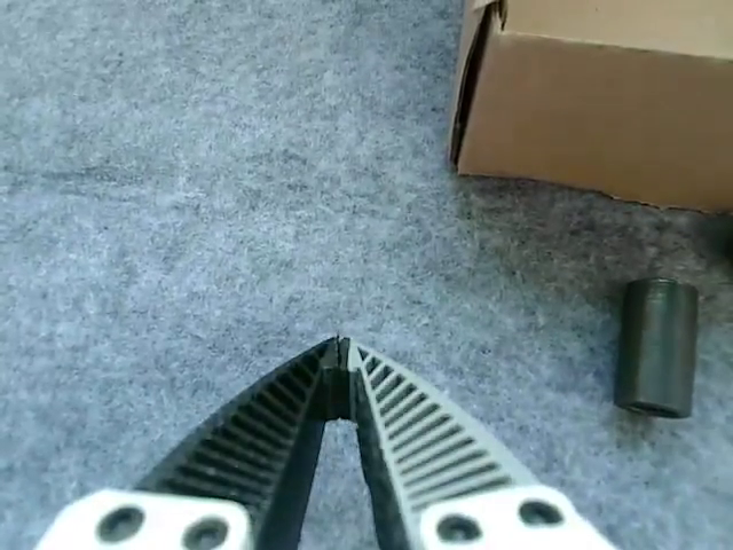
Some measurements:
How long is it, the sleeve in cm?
3.5 centimetres

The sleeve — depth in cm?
12.9 centimetres

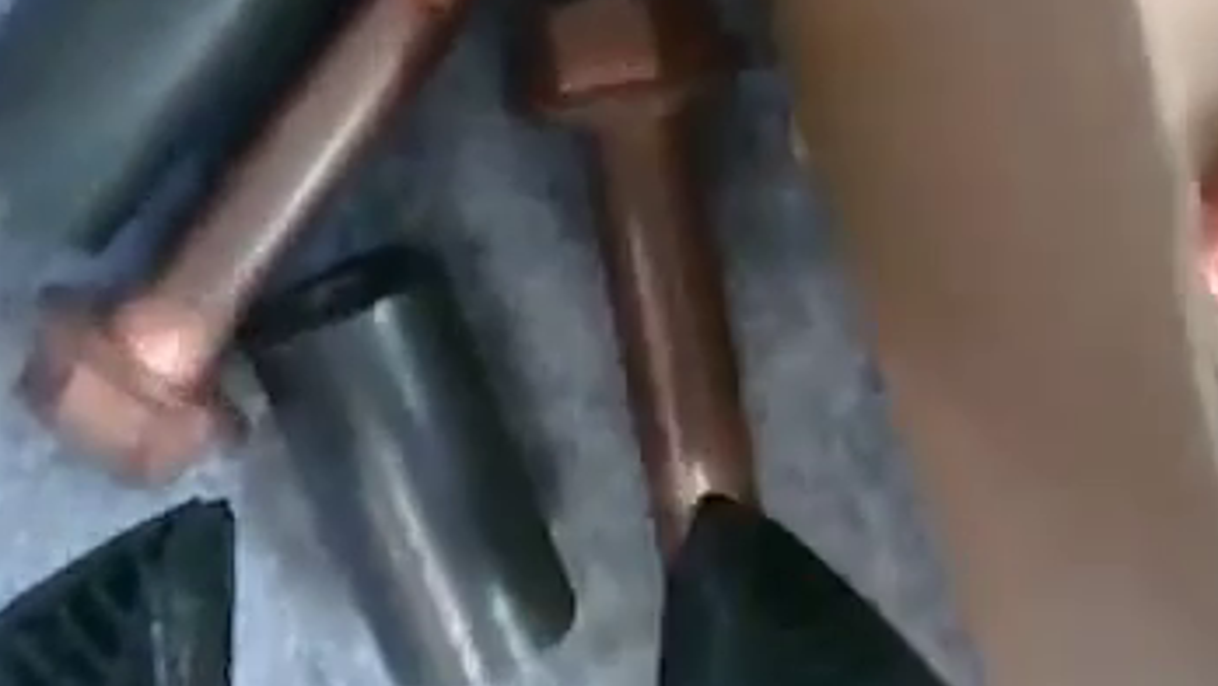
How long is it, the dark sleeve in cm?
3.6 centimetres

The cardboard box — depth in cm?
10.5 centimetres

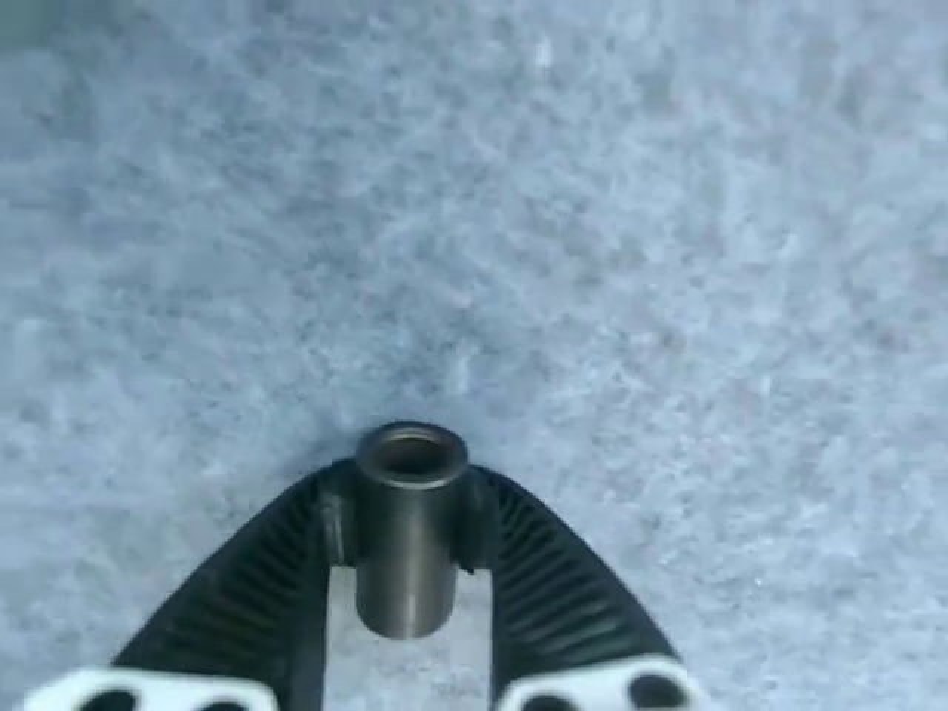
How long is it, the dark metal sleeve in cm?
3.8 centimetres

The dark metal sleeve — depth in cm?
10.8 centimetres

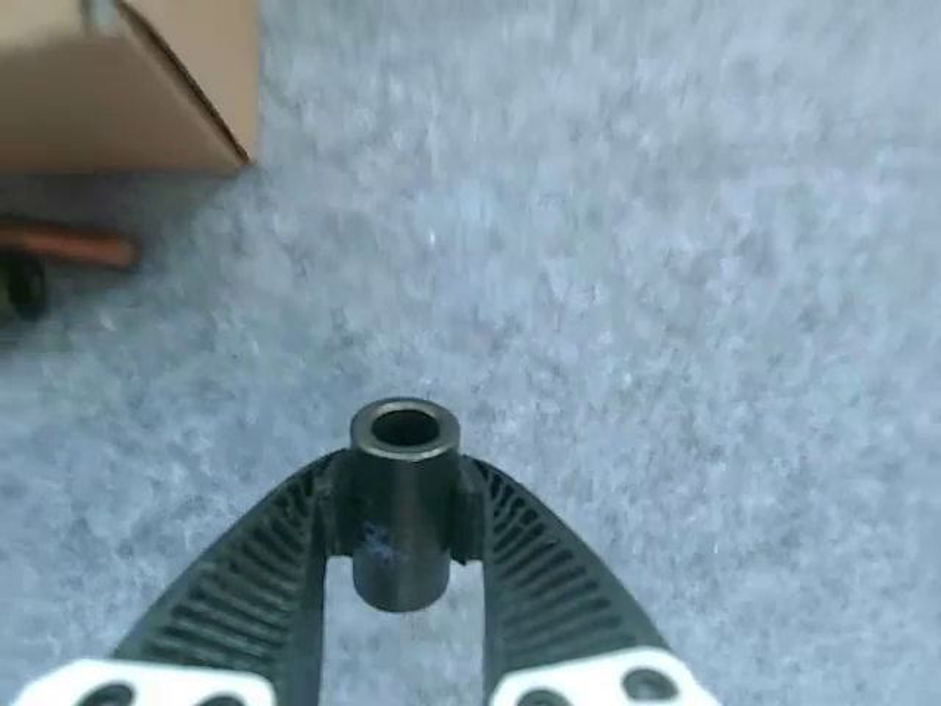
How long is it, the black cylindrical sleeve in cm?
3.8 centimetres

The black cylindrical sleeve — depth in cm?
10.9 centimetres

